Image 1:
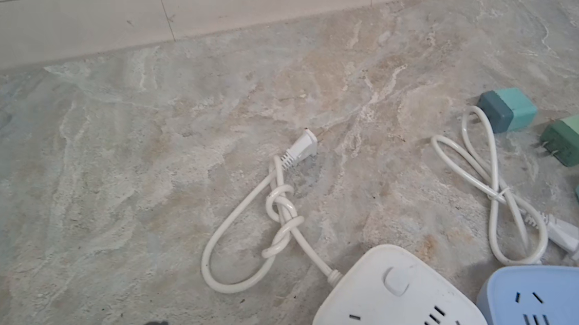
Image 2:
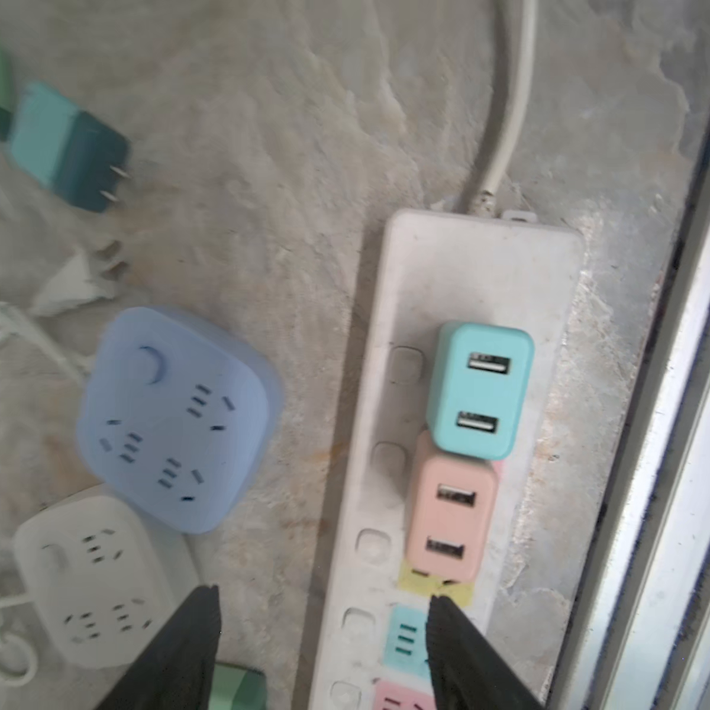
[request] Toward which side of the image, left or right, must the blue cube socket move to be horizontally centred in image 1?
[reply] Left.
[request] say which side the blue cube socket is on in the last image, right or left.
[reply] Left.
